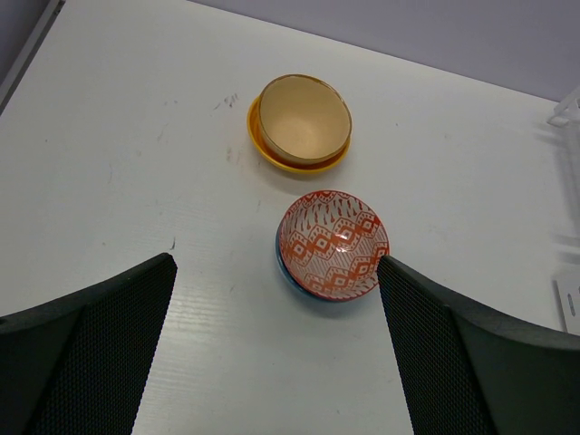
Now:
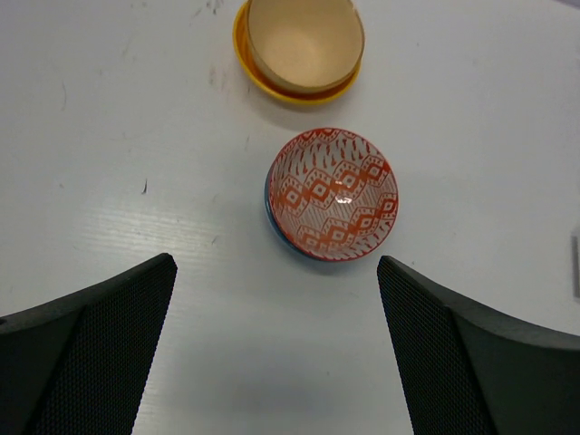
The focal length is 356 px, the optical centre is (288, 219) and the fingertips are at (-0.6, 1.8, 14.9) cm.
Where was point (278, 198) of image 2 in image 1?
[287, 250]
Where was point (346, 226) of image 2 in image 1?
[346, 273]
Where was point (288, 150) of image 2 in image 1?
[294, 209]
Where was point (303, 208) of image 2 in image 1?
[308, 259]
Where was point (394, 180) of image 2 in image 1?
[384, 231]
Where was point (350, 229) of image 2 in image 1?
[350, 276]
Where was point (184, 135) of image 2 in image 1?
[206, 201]
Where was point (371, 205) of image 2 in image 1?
[366, 254]
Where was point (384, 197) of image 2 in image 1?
[377, 245]
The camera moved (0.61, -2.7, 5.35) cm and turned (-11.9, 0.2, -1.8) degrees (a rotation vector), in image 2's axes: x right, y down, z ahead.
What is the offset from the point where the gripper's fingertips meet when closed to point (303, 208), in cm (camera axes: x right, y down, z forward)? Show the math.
Same point in image 1: (308, 259)
Lens distortion: small
Corrected for the turn = (308, 259) rotated by (11.9, -0.2, 1.8) degrees = (307, 185)
Shift in y = 185 - 208 = -23 px
Pixels from centre = 185 - 219 = -34 px
Depth = (focal length · move down - pixels from centre · move ahead) / shift = (356 · (-2.7) - (-34) · 5.35) / (-23) = (-961.2 - (-181.9)) / (-23) = -779.3 / (-23) = 33.9 cm
Right of the camera = (x - centre x) · depth / focal length = (303 - 288) · 33.9 / 356 = 1.4 cm
Down from the camera = (y - centre y) · depth / focal length = (208 - 219) · 33.9 / 356 = -1.0 cm
From the fingertips = (right, down, depth) - fingertips = (1.4, -1.0, 33.9) - (-0.6, 1.8, 14.9) = (2.0, -2.8, 19.0) cm
Between the fingers? no
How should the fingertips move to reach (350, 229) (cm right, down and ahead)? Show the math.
Same point in image 1: (350, 276)
Lens distortion: small
Corrected for the turn = (350, 276) rotated by (11.9, -0.2, 1.8) degrees = (347, 203)
Shift in y = 203 - 229 = -26 px
Pixels from centre = 203 - 219 = -16 px
Depth = (focal length · move down - pixels from centre · move ahead) / shift = (356 · (-2.7) - (-16) · 5.35) / (-26) = (-961.2 - (-85.6)) / (-26) = -875.6 / (-26) = 33.7 cm
Right of the camera = (x - centre x) · depth / focal length = (350 - 288) · 33.7 / 356 = 5.9 cm
Down from the camera = (y - centre y) · depth / focal length = (229 - 219) · 33.7 / 356 = 0.9 cm
From the fingertips = (right, down, depth) - fingertips = (5.9, 0.9, 33.7) - (-0.6, 1.8, 14.9) = (6.5, -0.9, 18.8) cm
Between the fingers? no
